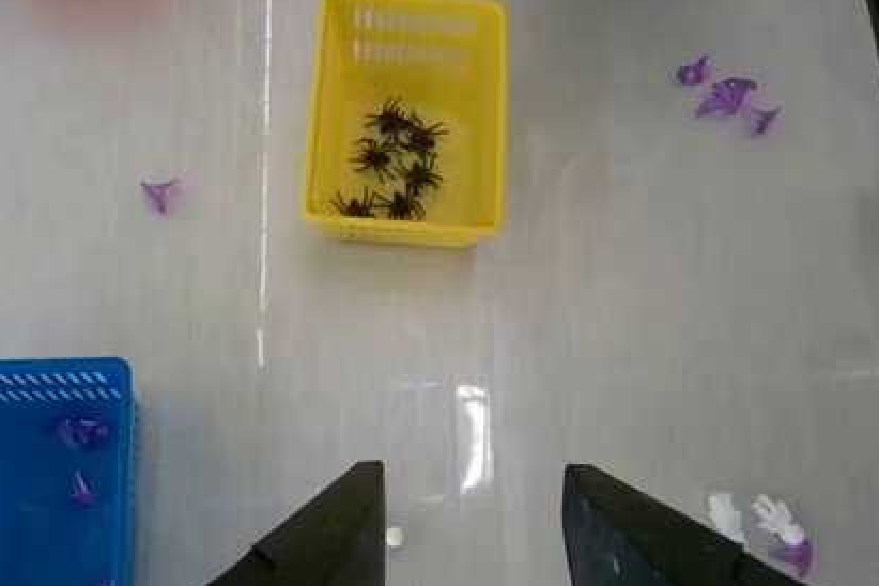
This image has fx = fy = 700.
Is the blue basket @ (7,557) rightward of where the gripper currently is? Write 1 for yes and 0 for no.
0
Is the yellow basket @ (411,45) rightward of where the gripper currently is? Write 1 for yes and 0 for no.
0
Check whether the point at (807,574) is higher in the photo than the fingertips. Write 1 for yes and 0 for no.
0
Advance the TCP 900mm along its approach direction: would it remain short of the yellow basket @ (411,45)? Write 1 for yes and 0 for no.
0
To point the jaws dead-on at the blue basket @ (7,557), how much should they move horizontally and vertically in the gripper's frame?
23.8cm to the left, 17.2cm down
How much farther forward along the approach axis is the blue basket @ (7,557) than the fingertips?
22.7cm
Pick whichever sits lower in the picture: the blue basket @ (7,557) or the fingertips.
the blue basket @ (7,557)
